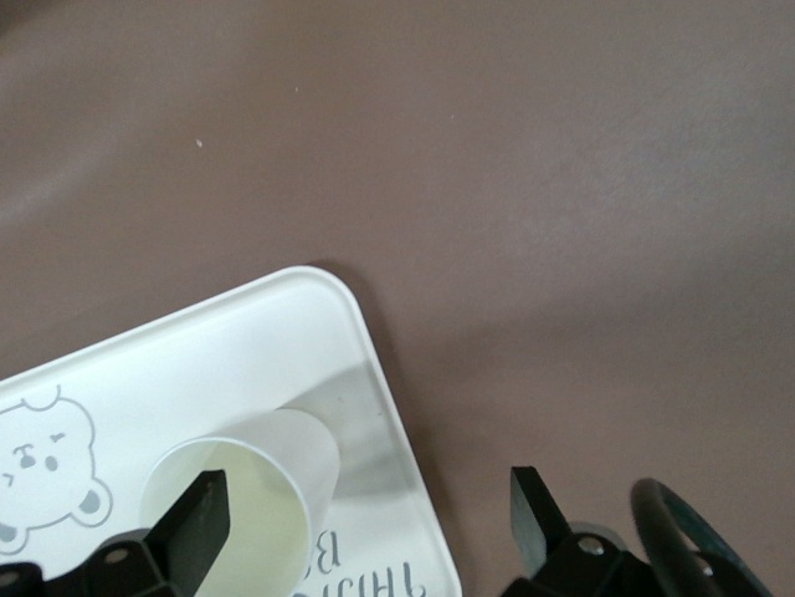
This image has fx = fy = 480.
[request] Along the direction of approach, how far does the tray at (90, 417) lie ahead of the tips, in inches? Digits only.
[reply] 5.0
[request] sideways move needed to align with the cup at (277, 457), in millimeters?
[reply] 39 left
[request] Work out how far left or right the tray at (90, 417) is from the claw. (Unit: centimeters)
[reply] 17.8 left
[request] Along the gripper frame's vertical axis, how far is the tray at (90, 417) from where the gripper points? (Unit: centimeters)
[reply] 2.6 down
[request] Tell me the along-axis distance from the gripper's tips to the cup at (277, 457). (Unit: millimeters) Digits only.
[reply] 32
